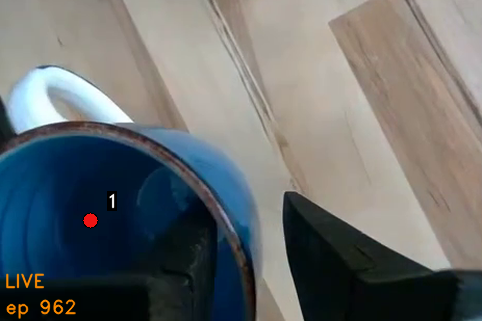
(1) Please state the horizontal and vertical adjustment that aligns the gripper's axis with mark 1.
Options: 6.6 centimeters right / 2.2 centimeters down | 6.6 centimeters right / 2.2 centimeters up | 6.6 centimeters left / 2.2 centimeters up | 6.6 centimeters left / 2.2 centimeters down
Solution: 6.6 centimeters left / 2.2 centimeters down
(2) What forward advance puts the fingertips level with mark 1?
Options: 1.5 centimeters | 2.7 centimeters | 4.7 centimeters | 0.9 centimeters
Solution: 2.7 centimeters
